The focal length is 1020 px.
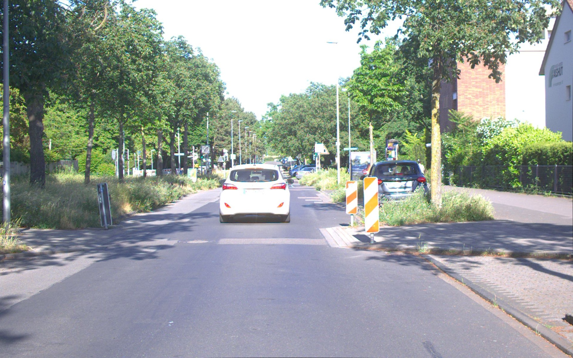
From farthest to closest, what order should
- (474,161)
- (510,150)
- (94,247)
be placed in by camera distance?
(474,161), (510,150), (94,247)

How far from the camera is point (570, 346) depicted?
28.2ft

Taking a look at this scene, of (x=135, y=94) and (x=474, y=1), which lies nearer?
(x=474, y=1)

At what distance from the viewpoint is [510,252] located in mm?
16170

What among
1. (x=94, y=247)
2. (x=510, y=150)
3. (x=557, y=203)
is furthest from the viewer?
(x=510, y=150)

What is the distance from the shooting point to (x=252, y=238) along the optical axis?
792 inches

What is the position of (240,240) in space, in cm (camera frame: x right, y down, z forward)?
(-85, 124, 1956)

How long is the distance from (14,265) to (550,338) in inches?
370

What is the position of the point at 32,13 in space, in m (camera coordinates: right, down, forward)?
(-6.06, -3.86, 24.56)

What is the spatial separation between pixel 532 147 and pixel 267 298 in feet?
98.1

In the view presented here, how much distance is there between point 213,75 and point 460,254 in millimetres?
58321

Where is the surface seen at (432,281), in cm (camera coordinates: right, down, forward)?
(193, 138, 1335)

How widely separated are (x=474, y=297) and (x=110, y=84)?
3005 centimetres

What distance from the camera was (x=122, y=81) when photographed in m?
39.5

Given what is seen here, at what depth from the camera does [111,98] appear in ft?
144

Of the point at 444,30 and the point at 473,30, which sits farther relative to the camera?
the point at 444,30

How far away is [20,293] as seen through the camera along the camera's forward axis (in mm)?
12324

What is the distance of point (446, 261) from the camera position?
1578cm

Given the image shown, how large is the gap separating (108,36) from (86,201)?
10.4m

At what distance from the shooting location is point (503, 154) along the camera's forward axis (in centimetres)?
4433

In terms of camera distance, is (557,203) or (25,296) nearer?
(25,296)

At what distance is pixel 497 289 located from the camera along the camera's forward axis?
40.9ft

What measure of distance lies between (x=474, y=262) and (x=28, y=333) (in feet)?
27.2
